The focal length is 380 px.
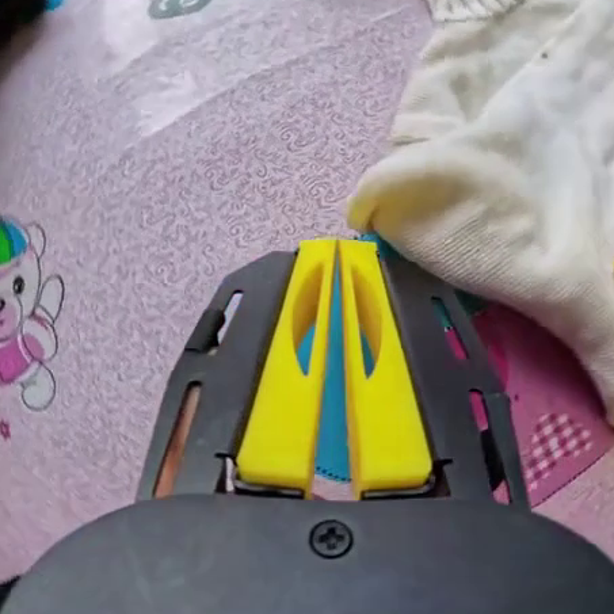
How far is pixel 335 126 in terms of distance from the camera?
244 mm

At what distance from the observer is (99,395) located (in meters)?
0.258

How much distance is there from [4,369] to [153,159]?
22.3 centimetres

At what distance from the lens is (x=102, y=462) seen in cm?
25.8

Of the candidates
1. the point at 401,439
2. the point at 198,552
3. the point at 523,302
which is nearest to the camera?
the point at 198,552

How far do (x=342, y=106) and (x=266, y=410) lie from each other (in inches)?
9.23

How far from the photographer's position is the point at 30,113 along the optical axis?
0.273 metres

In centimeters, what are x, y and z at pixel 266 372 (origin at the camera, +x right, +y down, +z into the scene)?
(-0.9, 1.4, 8.4)

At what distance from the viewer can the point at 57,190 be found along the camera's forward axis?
0.872 feet

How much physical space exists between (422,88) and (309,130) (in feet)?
0.273

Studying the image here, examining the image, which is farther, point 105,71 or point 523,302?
point 105,71

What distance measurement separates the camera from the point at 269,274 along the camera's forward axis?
0.349 feet

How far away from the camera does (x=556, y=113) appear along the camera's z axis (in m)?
0.208

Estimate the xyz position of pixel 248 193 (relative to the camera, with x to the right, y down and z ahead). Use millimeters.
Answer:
(-40, -77, 249)

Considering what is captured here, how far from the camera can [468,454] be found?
67 mm

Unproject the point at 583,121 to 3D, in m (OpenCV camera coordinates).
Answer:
(0.200, -0.127, 0.207)

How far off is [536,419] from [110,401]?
0.299 meters

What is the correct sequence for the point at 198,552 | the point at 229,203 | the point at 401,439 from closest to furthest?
the point at 198,552, the point at 401,439, the point at 229,203

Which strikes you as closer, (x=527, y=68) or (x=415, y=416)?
(x=415, y=416)

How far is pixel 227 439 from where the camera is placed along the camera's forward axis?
0.071 m

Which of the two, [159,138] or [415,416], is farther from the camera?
[159,138]

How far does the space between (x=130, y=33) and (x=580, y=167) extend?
38.4 centimetres

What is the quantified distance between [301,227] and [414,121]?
10.1 centimetres
